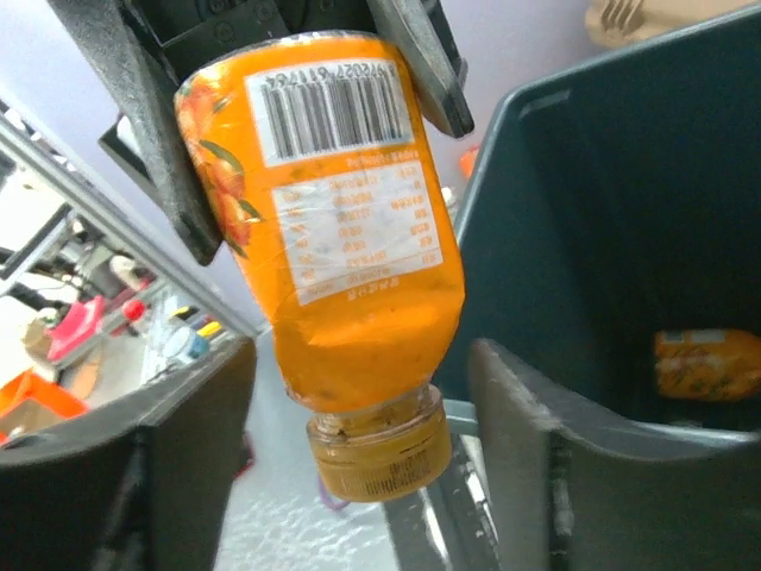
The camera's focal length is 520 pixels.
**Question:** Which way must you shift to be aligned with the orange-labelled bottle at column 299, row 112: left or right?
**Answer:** Left.

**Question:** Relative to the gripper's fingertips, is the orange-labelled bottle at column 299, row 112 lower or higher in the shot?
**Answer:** Higher.

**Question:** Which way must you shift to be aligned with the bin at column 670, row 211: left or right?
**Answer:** Right.

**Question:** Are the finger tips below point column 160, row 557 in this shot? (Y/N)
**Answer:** N.

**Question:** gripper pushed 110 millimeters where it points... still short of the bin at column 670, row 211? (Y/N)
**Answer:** Y.

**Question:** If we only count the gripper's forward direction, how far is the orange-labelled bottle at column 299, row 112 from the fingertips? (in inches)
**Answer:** 0.8 inches.

